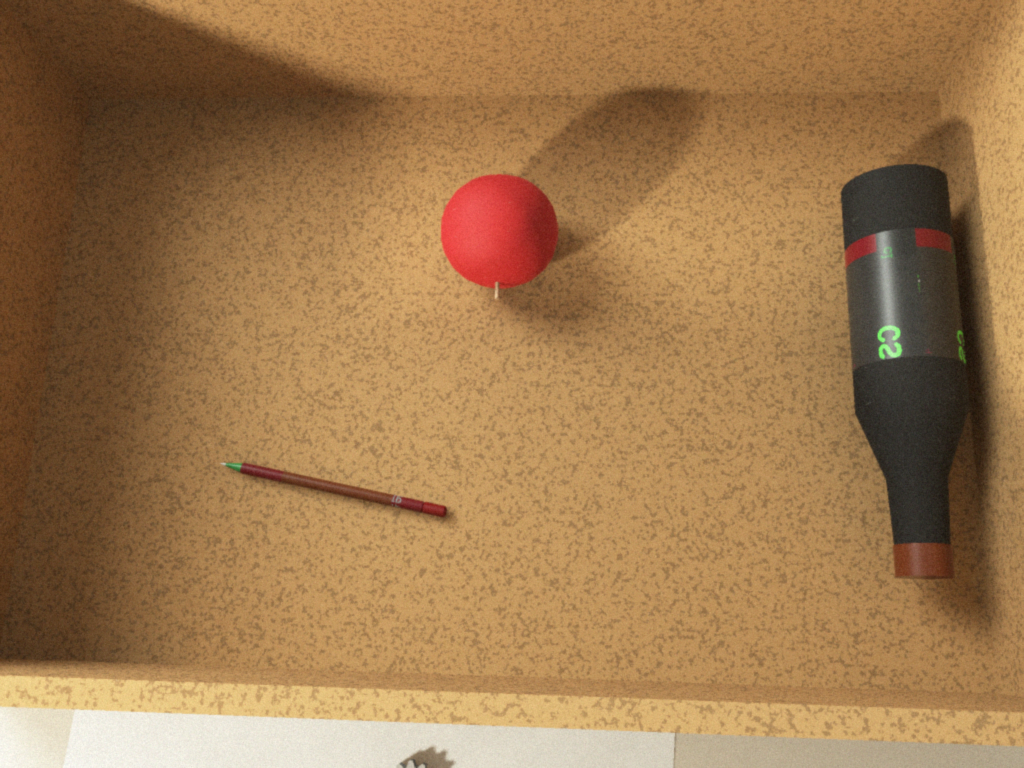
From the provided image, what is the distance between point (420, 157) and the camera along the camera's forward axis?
62.8 centimetres

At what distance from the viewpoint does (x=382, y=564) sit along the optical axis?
1.834ft

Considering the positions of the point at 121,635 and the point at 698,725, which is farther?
the point at 121,635

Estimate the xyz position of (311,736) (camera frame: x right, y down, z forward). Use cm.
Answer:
(-11.5, 20.2, 53.9)

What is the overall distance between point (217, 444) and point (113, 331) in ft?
0.350

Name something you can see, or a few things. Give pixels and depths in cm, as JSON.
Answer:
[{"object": "pen", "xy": [339, 489], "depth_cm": 56.5}]

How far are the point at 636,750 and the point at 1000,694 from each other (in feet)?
0.652

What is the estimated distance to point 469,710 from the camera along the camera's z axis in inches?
14.77

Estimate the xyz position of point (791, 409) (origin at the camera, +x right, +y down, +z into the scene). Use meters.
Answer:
(0.169, 0.015, 0.567)

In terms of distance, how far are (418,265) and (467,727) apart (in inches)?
11.18

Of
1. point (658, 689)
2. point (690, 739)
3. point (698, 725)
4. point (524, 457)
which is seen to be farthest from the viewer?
point (524, 457)

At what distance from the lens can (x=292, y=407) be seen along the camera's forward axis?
1.929 ft

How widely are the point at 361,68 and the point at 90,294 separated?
231mm

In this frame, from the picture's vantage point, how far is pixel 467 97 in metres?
0.637

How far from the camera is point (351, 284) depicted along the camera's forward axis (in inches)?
23.90

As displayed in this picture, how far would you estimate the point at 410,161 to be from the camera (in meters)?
0.628

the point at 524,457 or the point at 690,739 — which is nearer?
the point at 690,739

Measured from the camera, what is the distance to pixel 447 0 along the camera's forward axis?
21.35 inches
